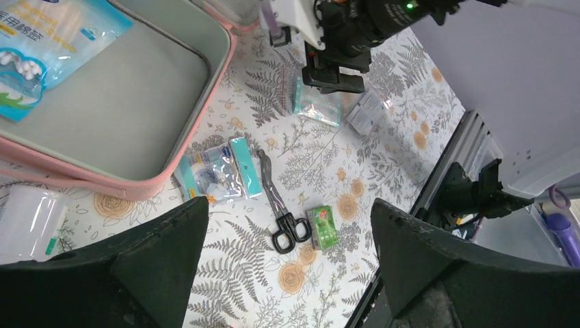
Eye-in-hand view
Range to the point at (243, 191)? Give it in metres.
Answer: Roughly 0.372 metres
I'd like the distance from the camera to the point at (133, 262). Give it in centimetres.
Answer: Roughly 8.0 centimetres
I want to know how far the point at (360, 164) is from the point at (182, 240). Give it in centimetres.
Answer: Roughly 43.3 centimetres
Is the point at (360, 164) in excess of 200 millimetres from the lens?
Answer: Yes
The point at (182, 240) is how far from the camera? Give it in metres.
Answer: Roughly 0.116 metres
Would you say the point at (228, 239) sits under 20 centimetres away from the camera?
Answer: No
